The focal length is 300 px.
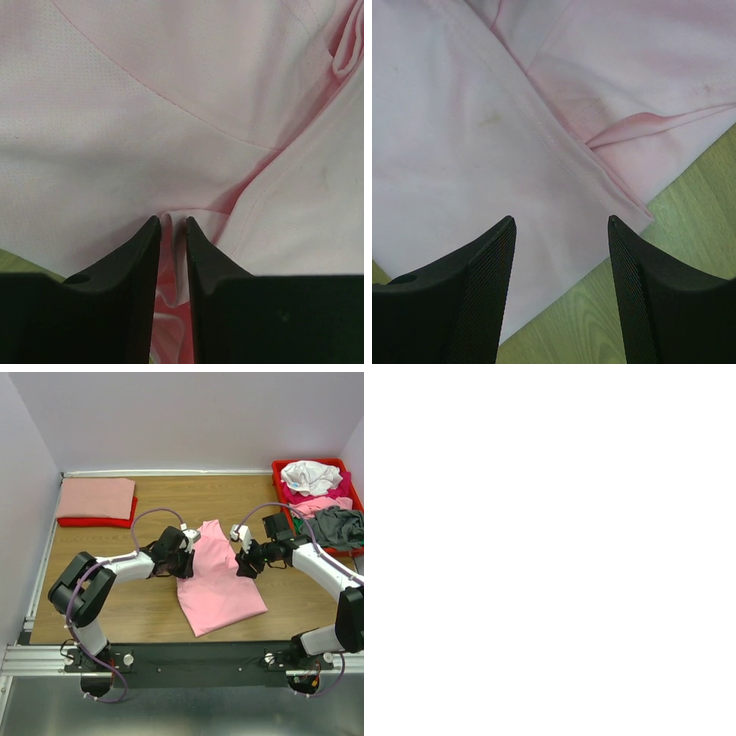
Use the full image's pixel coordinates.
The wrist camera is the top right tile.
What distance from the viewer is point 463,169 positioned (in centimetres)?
22.8

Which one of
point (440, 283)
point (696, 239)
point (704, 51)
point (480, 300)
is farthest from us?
point (696, 239)

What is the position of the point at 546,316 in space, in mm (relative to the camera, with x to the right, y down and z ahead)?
(-6, 106, 233)

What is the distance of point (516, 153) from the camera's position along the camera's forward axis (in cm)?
21.6

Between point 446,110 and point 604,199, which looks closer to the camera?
point 604,199

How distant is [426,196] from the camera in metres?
0.234

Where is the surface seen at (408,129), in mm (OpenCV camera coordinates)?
(-110, -40, 231)

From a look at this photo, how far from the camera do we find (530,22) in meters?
0.197

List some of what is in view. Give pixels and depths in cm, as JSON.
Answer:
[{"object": "pink shirt", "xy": [442, 129], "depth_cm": 22.7}]

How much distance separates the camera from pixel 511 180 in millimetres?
222

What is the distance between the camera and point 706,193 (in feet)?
0.671

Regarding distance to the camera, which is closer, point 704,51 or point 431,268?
point 431,268

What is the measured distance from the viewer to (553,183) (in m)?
0.209

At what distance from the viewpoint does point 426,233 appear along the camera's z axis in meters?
0.236

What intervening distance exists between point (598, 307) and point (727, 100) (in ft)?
0.568

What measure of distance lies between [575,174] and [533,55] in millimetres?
84

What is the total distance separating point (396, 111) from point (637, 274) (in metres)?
0.221

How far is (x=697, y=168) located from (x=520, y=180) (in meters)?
0.127
